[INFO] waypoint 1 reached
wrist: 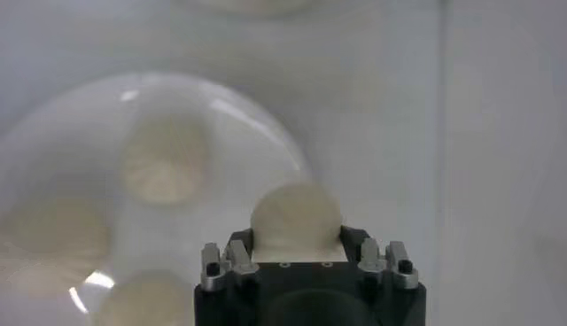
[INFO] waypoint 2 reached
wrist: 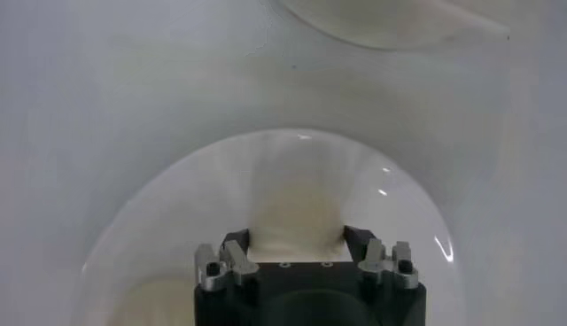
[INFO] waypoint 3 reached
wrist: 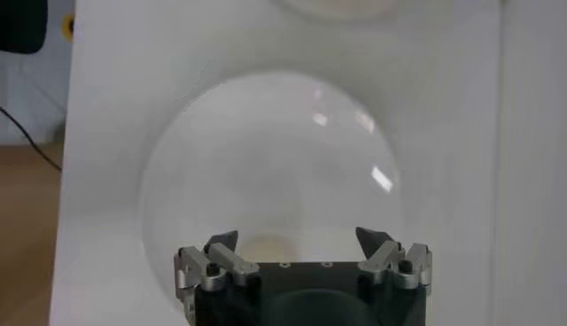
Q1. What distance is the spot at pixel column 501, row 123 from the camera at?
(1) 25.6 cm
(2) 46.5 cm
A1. 2

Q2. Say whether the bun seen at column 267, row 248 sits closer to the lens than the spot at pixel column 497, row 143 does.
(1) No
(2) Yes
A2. 2

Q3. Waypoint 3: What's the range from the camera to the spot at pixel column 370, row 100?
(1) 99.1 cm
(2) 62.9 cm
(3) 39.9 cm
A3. 3

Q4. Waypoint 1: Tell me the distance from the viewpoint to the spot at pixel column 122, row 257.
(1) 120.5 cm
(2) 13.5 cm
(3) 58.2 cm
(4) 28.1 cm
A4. 4

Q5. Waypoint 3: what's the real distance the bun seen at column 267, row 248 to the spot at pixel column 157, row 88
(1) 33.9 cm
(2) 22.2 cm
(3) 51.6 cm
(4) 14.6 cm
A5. 2

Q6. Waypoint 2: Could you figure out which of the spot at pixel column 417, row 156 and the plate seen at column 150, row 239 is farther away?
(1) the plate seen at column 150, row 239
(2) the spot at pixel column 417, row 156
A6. 2

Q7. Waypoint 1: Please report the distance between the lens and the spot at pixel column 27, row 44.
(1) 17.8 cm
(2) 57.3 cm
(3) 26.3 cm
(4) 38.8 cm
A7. 3

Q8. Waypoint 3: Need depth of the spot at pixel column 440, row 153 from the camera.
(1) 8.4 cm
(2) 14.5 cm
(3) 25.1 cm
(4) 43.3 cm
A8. 4

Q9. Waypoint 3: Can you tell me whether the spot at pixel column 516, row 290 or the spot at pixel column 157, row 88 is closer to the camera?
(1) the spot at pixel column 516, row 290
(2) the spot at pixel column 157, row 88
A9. 2

